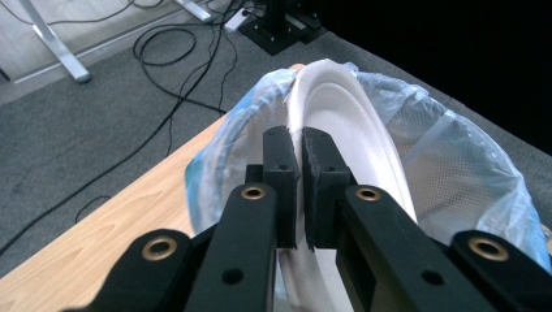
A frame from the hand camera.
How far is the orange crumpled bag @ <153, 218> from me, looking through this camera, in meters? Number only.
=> Not in this picture.
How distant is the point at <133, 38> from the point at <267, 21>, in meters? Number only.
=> 0.77
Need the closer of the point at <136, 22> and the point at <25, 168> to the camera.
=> point at <25, 168>
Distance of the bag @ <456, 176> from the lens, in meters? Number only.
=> 0.26
